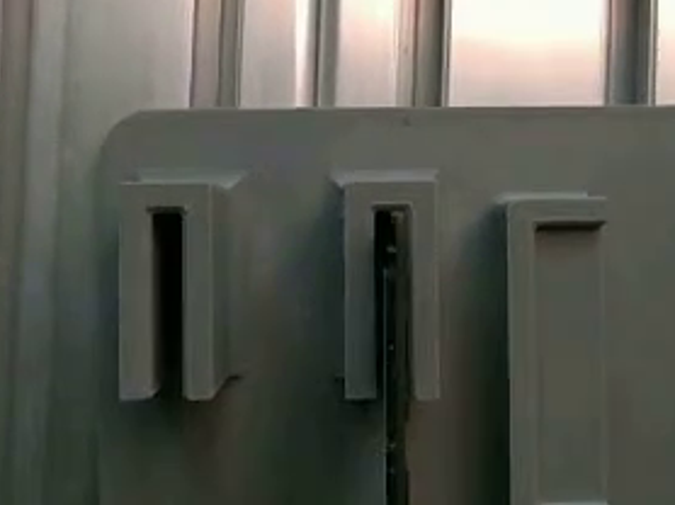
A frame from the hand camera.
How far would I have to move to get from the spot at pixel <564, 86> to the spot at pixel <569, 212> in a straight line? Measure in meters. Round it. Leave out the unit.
0.03
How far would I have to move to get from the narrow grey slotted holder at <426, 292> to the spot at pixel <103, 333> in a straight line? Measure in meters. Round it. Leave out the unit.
0.06
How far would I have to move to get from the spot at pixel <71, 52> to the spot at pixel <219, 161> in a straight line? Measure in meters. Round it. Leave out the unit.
0.04
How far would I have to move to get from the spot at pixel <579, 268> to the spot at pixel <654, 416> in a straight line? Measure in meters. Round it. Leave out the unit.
0.03
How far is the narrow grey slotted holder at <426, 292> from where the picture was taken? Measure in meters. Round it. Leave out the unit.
0.17
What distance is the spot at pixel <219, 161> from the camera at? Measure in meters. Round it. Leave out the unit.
0.18
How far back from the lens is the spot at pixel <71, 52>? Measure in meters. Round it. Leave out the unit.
0.18
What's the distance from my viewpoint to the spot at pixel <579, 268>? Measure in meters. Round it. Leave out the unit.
0.17
